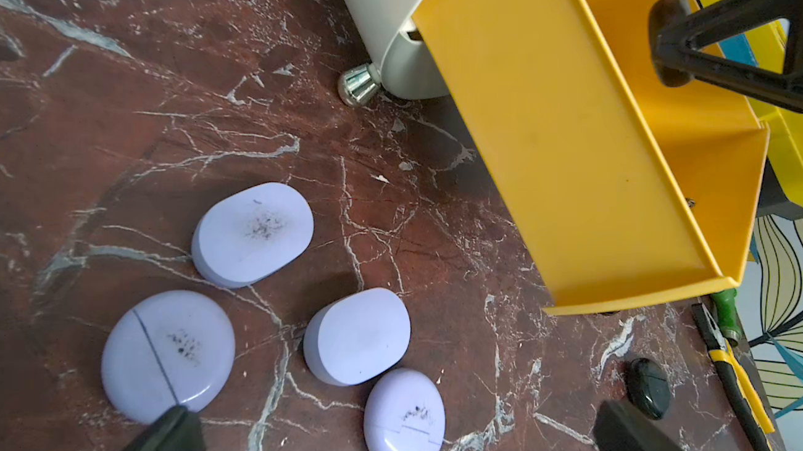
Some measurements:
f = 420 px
**From this photo, how wide is the lilac earphone cases, in cm? Just the number.**
4.1

**How long is the lilac earphone cases physically, in cm? Just the number.**
6.1

